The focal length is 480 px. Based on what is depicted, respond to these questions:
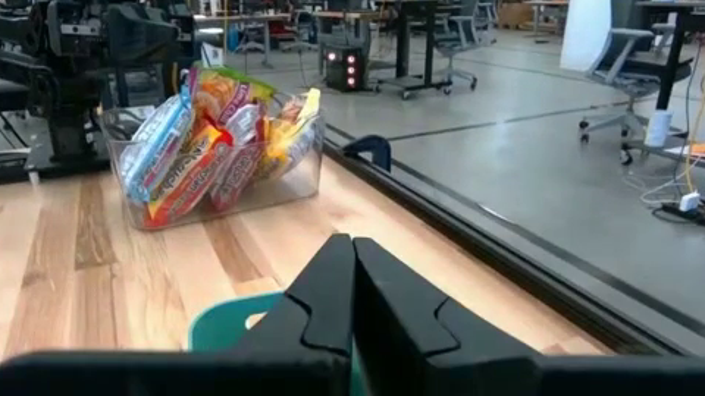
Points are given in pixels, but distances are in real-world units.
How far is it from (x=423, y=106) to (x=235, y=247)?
4349 millimetres

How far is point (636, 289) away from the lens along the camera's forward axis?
2025 mm

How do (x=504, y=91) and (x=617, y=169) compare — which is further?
(x=504, y=91)

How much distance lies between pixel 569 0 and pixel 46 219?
6.18m

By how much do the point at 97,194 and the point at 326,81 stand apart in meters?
4.86

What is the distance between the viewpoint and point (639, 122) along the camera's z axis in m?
3.79

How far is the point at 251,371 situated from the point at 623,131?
429.9 cm

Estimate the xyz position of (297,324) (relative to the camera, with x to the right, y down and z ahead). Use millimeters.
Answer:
(-8, 17, 65)

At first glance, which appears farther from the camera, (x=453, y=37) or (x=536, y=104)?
(x=453, y=37)

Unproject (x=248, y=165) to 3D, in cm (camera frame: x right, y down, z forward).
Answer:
(-12.1, -3.9, 54.5)

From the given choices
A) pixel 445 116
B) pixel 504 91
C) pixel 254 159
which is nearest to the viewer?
pixel 254 159

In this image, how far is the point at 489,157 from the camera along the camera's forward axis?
3436mm

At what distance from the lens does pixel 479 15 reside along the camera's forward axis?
584.0 cm

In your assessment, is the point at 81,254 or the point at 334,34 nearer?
the point at 81,254

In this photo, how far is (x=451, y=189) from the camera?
288.5 centimetres

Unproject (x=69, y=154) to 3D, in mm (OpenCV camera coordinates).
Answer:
(-414, -63, 658)

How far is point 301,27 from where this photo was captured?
532.9 centimetres

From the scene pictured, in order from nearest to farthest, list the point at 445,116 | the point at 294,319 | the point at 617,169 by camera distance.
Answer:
the point at 294,319 < the point at 617,169 < the point at 445,116

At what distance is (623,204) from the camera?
108.89 inches

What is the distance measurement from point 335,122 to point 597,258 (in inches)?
95.76

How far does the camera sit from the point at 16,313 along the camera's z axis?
374 millimetres

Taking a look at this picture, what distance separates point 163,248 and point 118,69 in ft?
0.74

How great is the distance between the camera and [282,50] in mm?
5479
